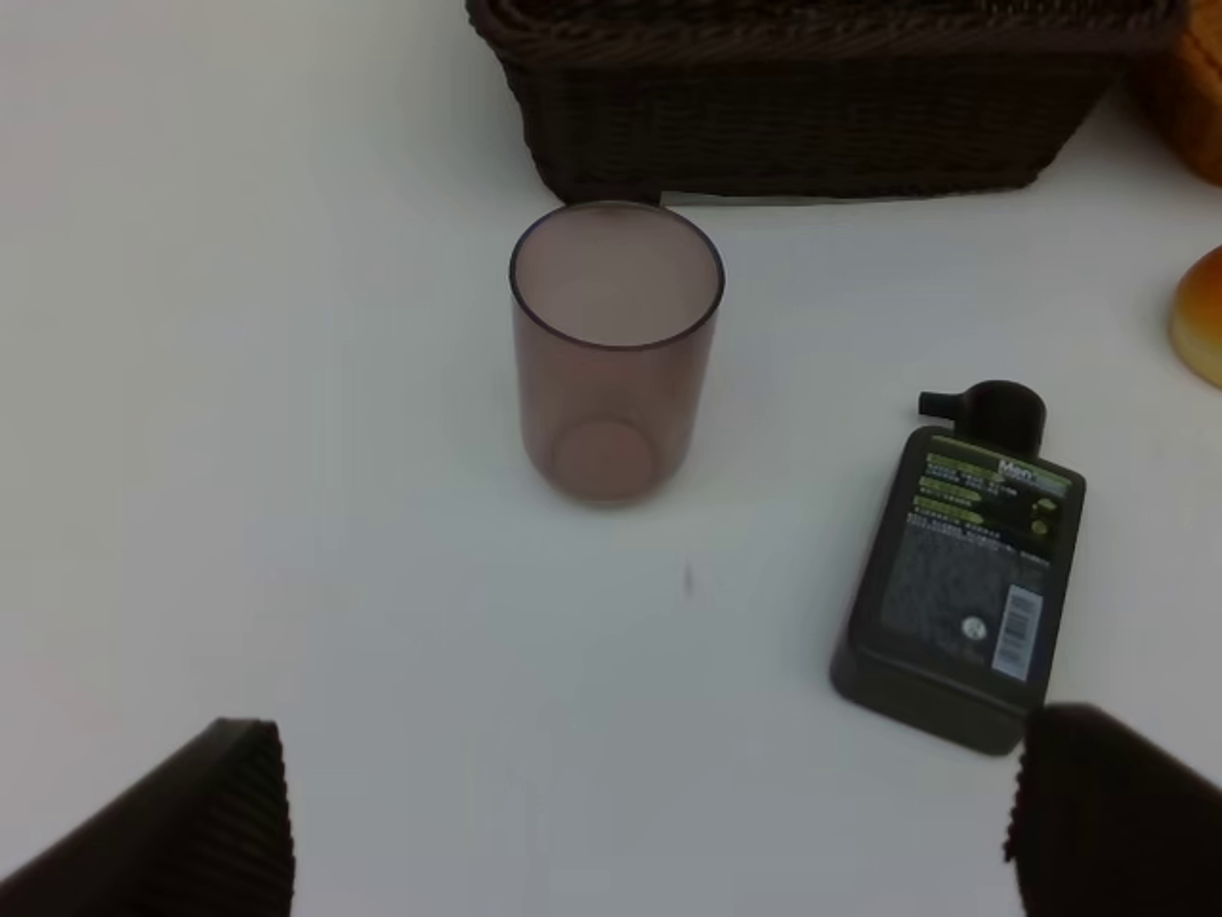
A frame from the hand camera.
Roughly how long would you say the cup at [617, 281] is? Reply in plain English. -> Around 10.8 cm long.
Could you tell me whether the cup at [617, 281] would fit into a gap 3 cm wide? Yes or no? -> no
